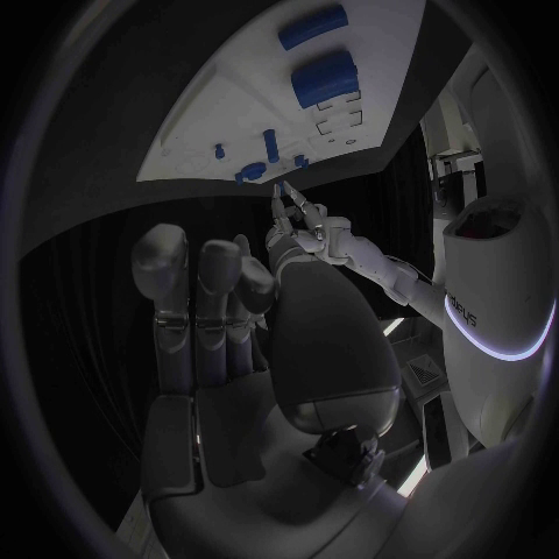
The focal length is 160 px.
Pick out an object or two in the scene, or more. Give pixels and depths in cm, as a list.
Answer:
- board (221,111): 12.3 cm

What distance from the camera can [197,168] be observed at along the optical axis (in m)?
0.252

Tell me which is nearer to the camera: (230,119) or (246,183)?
(230,119)

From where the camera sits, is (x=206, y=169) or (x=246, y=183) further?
(x=246, y=183)

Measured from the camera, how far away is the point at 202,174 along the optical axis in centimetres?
28.3

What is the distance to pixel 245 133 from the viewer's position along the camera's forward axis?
7.01 inches

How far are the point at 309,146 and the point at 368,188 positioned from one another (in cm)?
124.0

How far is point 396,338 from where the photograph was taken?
2.043 m

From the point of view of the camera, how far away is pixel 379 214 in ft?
3.947

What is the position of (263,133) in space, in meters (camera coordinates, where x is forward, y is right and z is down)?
(0.187, -0.017, -0.167)

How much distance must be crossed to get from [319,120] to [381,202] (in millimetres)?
1395

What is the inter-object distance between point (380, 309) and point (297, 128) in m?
1.593

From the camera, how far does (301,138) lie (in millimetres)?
242

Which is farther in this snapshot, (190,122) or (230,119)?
(230,119)

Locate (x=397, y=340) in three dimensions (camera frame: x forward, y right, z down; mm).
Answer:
(2052, 2014, 817)

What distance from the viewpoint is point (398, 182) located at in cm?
106.2

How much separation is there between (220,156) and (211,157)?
6.6 centimetres

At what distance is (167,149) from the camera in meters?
0.159
